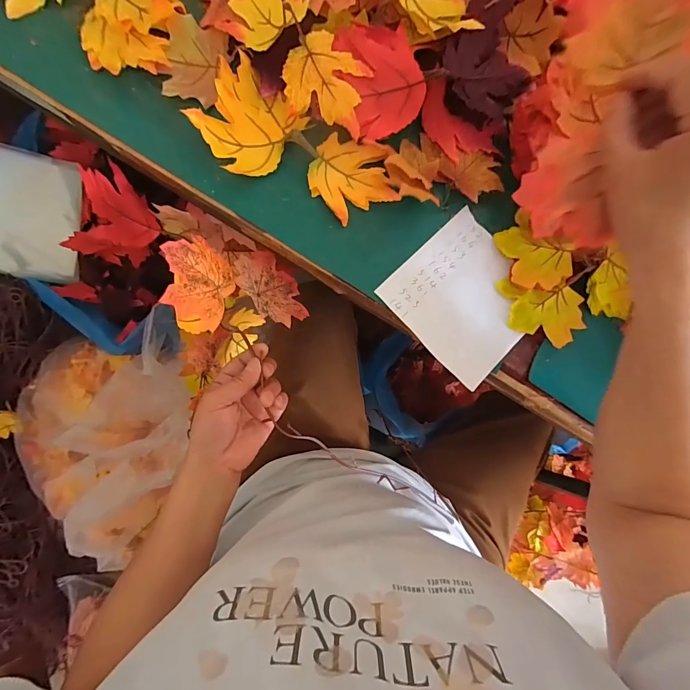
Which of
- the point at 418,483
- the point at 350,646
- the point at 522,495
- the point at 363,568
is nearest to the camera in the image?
the point at 350,646

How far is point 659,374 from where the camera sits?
26.3cm

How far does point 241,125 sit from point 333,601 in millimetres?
413

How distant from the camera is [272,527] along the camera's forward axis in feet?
1.13

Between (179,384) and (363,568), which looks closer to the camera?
(363,568)

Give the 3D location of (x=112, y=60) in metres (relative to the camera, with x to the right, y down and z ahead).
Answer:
(-0.219, -0.268, 0.343)

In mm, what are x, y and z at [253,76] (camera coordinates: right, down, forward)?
(-92, -269, 365)

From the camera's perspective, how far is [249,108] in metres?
0.36

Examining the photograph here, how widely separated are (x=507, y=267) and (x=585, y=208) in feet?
0.38

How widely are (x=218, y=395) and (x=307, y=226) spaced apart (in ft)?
0.61

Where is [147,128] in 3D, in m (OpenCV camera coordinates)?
(-0.195, -0.214, 0.358)

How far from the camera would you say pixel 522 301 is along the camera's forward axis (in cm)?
38.1

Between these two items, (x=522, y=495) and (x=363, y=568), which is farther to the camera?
(x=522, y=495)

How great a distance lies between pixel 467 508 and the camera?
543 mm

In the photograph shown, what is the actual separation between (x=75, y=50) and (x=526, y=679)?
0.60 meters

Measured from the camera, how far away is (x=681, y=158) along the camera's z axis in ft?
0.68

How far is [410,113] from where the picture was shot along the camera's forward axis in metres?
0.37

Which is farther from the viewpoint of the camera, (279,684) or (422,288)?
(422,288)

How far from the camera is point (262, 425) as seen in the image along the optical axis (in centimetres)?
38.3

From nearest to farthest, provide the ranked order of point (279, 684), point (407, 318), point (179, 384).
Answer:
point (279, 684), point (407, 318), point (179, 384)

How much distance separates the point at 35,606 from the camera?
0.78 m

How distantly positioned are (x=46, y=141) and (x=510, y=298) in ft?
3.23

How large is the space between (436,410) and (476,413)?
0.22 metres
